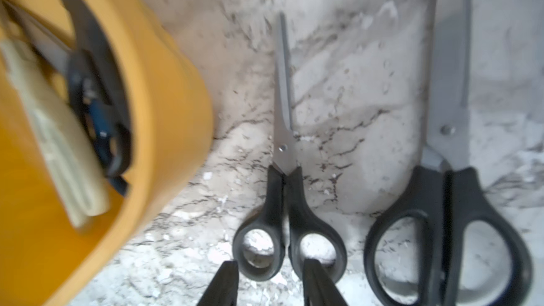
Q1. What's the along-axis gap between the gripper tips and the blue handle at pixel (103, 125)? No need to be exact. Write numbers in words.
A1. Two inches.

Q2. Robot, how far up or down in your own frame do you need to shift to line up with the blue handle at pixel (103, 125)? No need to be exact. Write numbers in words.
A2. Two inches up.

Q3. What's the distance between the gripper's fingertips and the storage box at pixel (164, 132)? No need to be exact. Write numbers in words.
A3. Three inches.

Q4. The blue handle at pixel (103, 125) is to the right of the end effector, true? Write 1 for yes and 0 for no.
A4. 0

